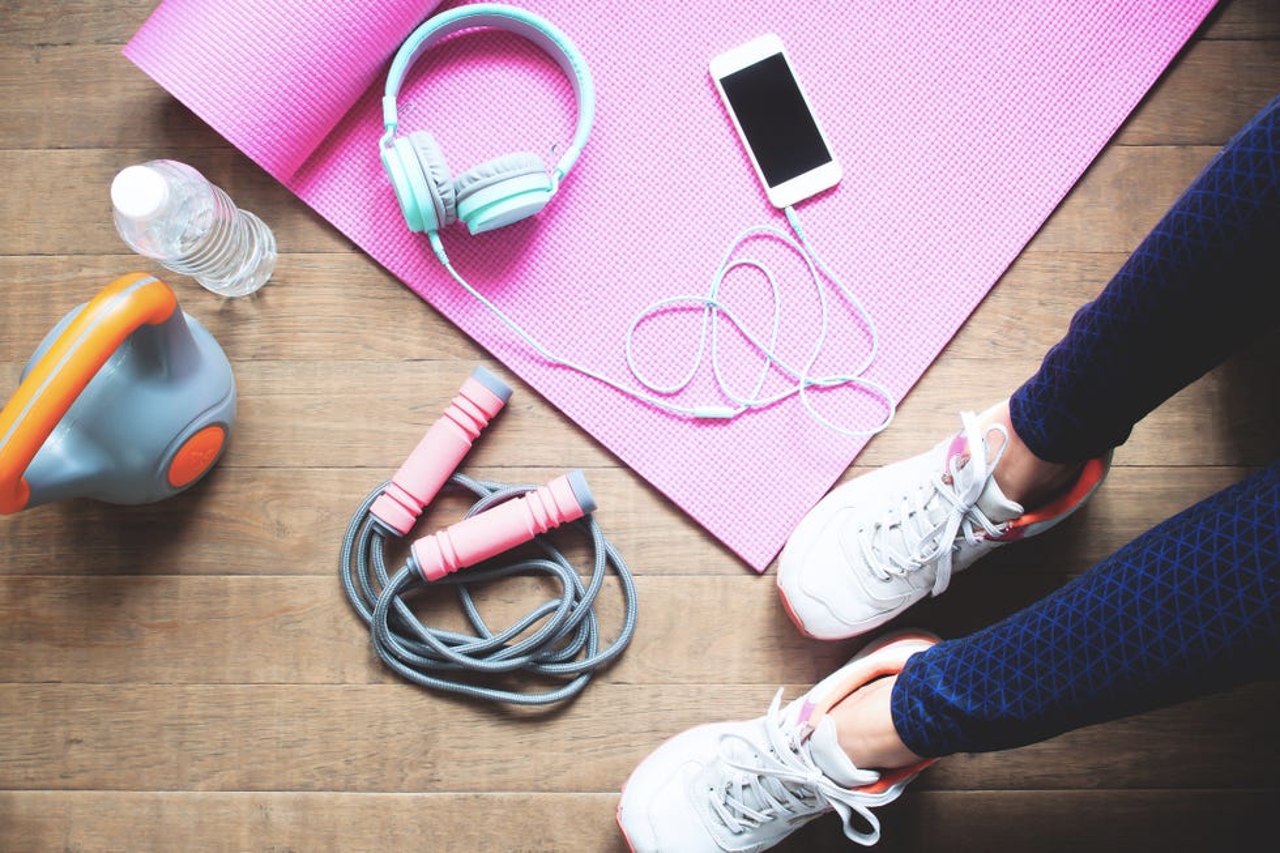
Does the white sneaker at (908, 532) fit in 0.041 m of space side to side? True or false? false
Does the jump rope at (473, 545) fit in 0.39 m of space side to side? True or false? true
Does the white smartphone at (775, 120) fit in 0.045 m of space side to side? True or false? false
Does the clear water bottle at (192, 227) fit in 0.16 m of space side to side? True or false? true
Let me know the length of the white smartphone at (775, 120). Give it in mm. 123 mm
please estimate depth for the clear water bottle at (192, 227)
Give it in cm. 86.4 cm
